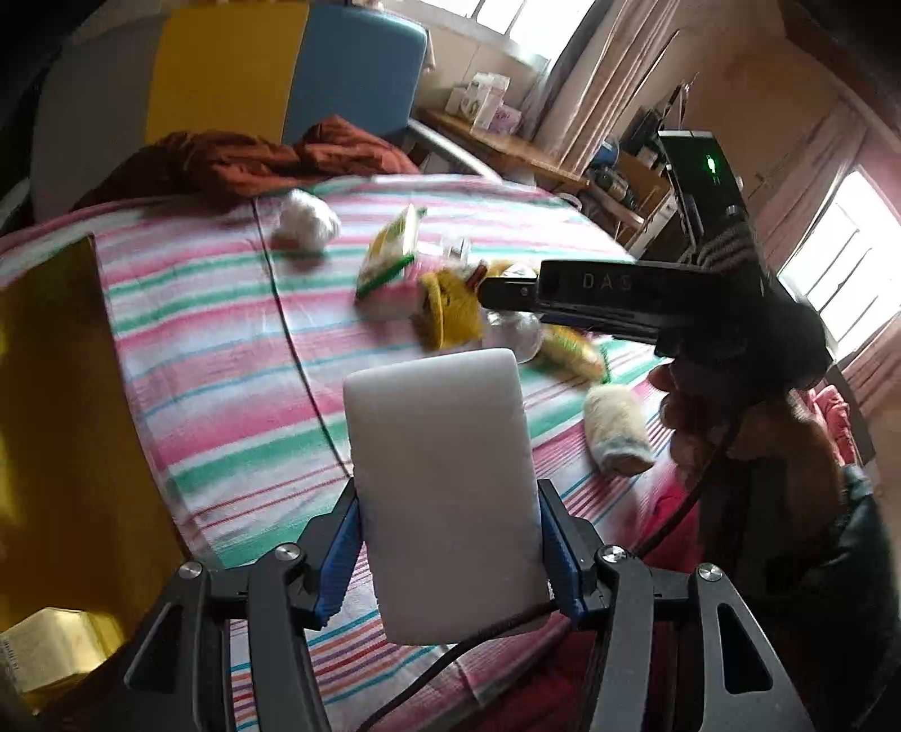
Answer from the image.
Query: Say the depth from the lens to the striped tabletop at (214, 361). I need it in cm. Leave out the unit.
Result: 18.6
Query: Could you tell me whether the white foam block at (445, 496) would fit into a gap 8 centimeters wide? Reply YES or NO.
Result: YES
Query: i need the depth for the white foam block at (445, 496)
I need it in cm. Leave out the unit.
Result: 10.0
